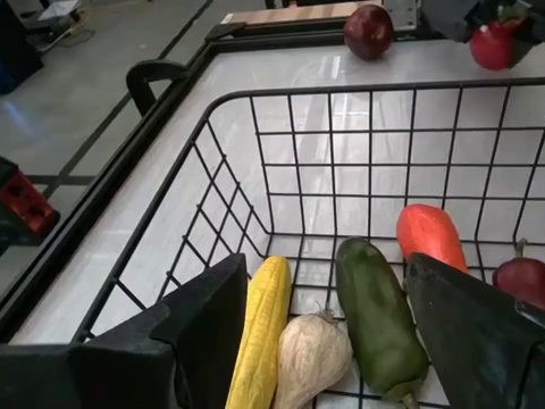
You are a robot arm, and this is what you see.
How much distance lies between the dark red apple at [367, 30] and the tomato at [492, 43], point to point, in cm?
17 cm
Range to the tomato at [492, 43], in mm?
371 mm
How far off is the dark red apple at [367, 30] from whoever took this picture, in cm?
48 cm
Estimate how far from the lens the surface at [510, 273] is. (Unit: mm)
226 mm
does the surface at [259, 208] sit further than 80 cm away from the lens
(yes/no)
no
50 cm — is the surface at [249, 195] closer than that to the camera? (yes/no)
yes
